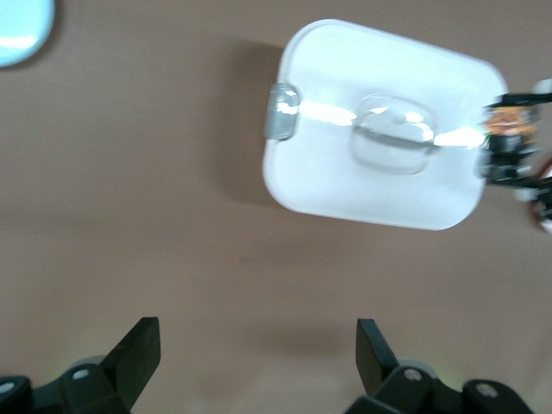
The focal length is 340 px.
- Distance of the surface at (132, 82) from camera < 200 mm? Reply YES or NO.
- NO
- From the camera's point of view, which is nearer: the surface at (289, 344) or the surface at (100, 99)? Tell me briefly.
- The surface at (100, 99).
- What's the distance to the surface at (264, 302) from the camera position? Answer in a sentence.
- The camera is 632 mm from the surface at (264, 302).
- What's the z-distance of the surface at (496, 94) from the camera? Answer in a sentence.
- The depth is 455 mm.
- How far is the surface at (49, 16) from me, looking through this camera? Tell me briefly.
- Depth: 447 mm.
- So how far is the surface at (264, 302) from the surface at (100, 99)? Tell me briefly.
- Just about 437 mm.
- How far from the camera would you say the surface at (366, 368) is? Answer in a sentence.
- That's 133 mm.
